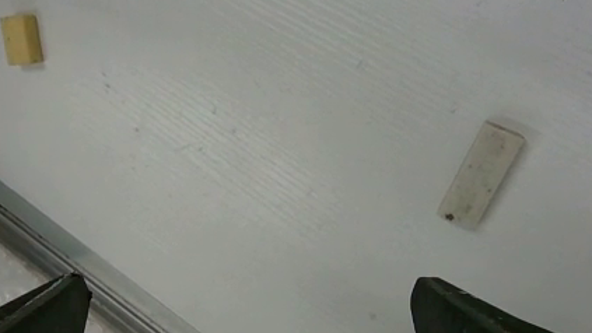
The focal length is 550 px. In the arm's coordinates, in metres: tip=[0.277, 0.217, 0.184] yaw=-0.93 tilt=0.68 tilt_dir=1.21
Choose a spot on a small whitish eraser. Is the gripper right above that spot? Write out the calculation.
Small whitish eraser: at (494, 151)
Spot straight below the gripper: (379, 160)
Error right in the image ~ 0.058 m
Error up in the image ~ 0.011 m
Image right, in the arm's axes = (cos(yaw), sin(yaw)) = (cos(-0.93), sin(-0.93)) = (0.598, -0.802)
Image up, in the arm's axes = (-sin(yaw), cos(yaw)) = (0.802, 0.598)
Move = error right * image right + error up * image up = 0.058 * (0.598, -0.802) + 0.011 * (0.802, 0.598) = (0.044, -0.040) m
Goal = tip + move = (0.277, 0.217) + (0.044, -0.040) = (0.321, 0.177) m
Length of the move = sqrt(0.044**2 + (-0.040)**2) = 0.059 m
Lined up (within 0.02 m)? 0.059 >= 0.02, so no
